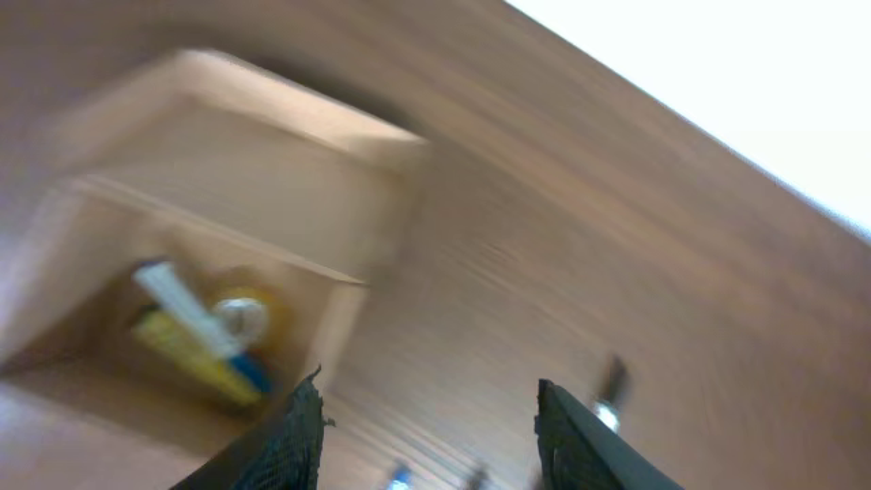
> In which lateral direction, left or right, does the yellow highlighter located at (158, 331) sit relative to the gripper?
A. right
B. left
B.
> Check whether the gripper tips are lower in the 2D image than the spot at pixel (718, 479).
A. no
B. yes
A.
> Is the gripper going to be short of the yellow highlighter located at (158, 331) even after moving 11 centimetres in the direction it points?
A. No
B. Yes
B.
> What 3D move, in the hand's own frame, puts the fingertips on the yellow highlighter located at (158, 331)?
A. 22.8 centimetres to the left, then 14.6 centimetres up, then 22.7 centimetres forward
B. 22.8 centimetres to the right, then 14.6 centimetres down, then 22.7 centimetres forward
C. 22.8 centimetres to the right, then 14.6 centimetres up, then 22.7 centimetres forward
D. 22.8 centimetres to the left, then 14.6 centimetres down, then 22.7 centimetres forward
D.
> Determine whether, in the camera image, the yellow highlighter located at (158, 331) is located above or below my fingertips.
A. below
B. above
B.
